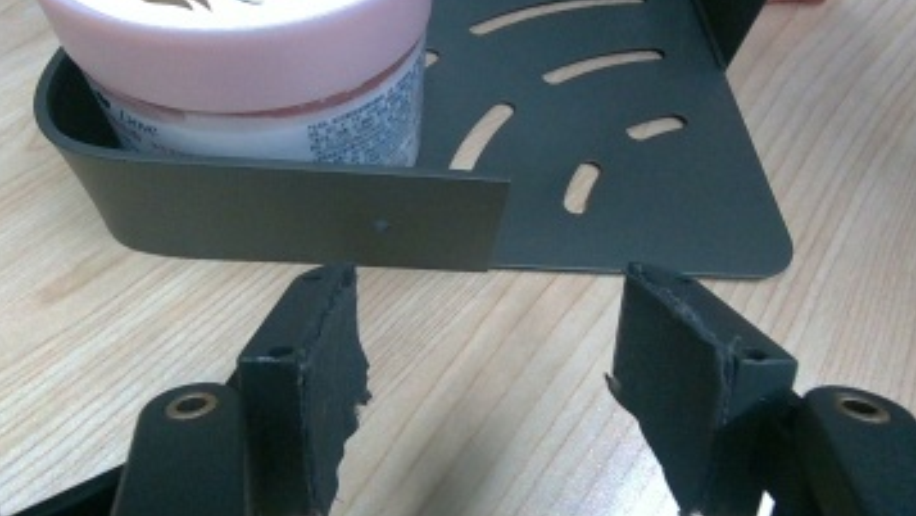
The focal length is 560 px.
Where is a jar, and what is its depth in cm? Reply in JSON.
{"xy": [268, 70], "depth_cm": 11.6}
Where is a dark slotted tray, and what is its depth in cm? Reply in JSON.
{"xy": [681, 211], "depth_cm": 18.6}
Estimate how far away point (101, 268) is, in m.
0.16
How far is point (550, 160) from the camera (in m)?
0.20
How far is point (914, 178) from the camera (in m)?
0.21
